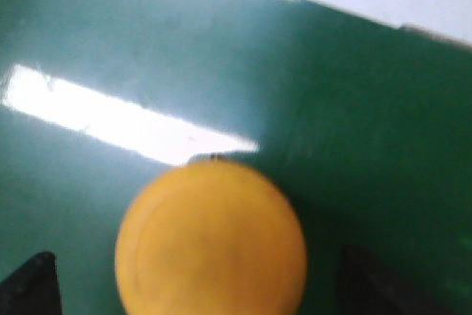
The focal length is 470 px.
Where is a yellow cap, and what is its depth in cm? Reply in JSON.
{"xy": [211, 260], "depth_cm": 11.2}
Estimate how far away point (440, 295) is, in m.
0.16
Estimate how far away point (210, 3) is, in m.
0.17
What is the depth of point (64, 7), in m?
0.17
